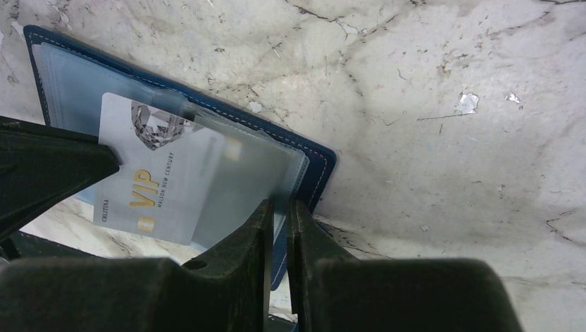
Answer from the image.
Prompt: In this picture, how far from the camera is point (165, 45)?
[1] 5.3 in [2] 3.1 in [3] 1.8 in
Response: 1

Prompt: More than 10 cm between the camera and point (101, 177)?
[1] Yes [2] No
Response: 1

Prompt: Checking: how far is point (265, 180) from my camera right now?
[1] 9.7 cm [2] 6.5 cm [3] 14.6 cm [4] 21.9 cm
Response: 3

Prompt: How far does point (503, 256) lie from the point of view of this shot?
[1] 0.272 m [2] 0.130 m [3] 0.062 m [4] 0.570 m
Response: 2

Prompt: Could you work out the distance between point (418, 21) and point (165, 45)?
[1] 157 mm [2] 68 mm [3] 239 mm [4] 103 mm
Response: 4

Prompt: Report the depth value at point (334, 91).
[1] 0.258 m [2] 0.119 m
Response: 2

